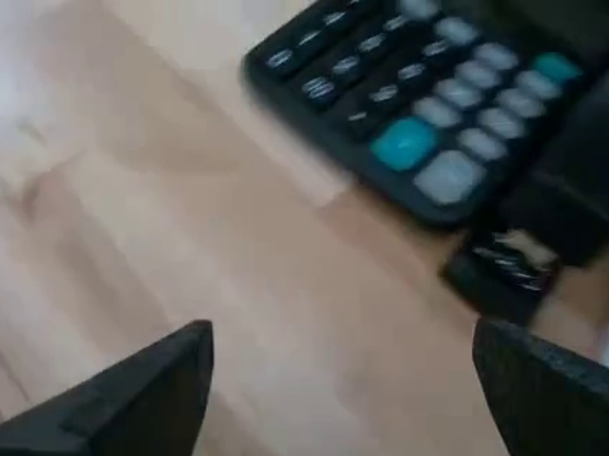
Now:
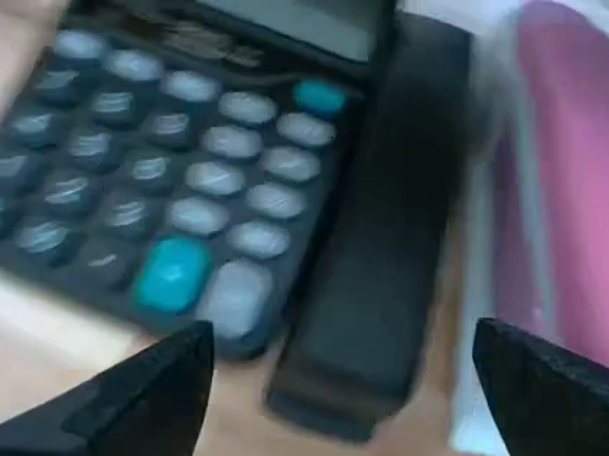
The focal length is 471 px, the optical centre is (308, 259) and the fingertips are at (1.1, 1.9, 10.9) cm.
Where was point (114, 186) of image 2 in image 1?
[377, 72]
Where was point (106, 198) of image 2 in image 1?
[369, 77]
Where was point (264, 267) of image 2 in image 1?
[479, 164]
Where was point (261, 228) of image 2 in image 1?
[485, 136]
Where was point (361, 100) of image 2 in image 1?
[584, 80]
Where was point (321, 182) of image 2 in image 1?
[539, 123]
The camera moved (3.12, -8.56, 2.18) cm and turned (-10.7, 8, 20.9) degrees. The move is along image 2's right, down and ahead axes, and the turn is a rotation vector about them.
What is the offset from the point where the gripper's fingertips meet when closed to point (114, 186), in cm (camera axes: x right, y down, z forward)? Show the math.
Match in image 1: (377, 72)
Lens distortion: small
Corrected for the turn = (377, 72) rotated by (10.7, -8, -20.9) degrees = (220, -39)
Disparity in y = -39 - 186 = -225 px
Pixels from centre = -39 - 259 = -298 px
Depth = (focal length · move down - pixels from centre · move ahead) / disparity = (471 · (-8.56) - (-298) · 2.18) / (-225) = (-4031.76 - (-649.64)) / (-225) = -3382.12 / (-225) = 15.0 cm
Right of the camera = (x - centre x) · depth / focal length = (114 - 308) · 15.0 / 471 = -6.2 cm
Down from the camera = (y - centre y) · depth / focal length = (186 - 259) · 15.0 / 471 = -2.3 cm
Offset = (right, down, depth) - fingertips = (-6.2, -2.3, 15.0) - (1.1, 1.9, 10.9) = (-7.3, -4.2, 4.1) cm
Would the fingertips close on that exact spot? no
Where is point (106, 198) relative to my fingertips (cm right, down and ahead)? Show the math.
Match in image 1: (369, 77)
Lens distortion: small
Corrected for the turn = (369, 77) rotated by (10.7, -8, -20.9) degrees = (214, -31)
Disparity in y = -31 - 198 = -229 px
Pixels from centre = -31 - 259 = -290 px
Depth = (focal length · move down - pixels from centre · move ahead) / disparity = (471 · (-8.56) - (-290) · 2.18) / (-229) = (-4031.76 - (-632.2)) / (-229) = -3399.56 / (-229) = 14.8 cm
Right of the camera = (x - centre x) · depth / focal length = (106 - 308) · 14.8 / 471 = -6.3 cm
Down from the camera = (y - centre y) · depth / focal length = (198 - 259) · 14.8 / 471 = -1.9 cm
Offset = (right, down, depth) - fingertips = (-6.3, -1.9, 14.8) - (1.1, 1.9, 10.9) = (-7.4, -3.8, 3.9) cm
Would the fingertips close on that exact spot? no
